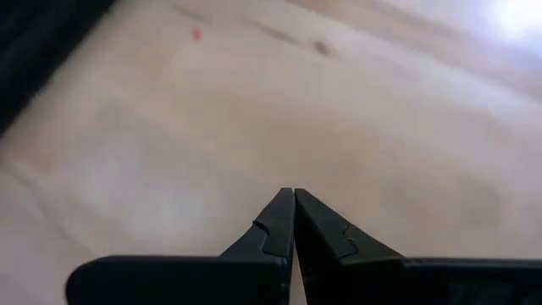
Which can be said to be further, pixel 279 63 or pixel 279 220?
pixel 279 63

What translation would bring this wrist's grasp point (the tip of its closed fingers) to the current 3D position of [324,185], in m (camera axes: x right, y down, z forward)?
(0.012, -0.006, 0.005)

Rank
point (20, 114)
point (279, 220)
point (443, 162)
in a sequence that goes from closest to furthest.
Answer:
1. point (279, 220)
2. point (443, 162)
3. point (20, 114)

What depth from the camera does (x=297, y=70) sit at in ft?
0.425

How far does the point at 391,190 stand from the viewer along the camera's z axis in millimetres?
111

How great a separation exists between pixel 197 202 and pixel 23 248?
0.256 feet

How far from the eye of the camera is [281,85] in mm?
128

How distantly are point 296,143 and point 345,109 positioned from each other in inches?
1.05

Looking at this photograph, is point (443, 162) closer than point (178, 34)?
Yes

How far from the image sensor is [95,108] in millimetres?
133

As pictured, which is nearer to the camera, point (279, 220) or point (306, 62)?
point (279, 220)

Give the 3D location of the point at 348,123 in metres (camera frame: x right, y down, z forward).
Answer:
(0.033, -0.014, 0.121)

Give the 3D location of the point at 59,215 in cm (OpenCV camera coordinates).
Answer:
(-9.4, 2.7, 12.0)

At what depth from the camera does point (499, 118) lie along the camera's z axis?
0.116m

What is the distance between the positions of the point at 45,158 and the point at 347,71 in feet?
0.484

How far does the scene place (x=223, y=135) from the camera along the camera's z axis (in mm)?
124

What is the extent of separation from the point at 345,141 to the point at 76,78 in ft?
0.449

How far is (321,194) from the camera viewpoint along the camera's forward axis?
113 millimetres

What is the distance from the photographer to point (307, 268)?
82mm

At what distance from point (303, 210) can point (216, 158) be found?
53 millimetres

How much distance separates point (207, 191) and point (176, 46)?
77 millimetres

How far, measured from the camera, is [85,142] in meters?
0.128

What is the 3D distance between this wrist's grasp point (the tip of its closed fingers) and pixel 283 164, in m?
0.018

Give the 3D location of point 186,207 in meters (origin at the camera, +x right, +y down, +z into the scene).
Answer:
(-0.036, 0.023, 0.116)

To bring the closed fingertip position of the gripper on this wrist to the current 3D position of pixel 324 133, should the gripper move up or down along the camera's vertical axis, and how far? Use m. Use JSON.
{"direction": "up", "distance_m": 0.028}

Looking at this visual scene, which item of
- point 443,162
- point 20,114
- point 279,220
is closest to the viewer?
point 279,220

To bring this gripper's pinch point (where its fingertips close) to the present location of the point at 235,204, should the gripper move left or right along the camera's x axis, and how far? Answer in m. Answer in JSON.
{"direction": "left", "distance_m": 0.026}
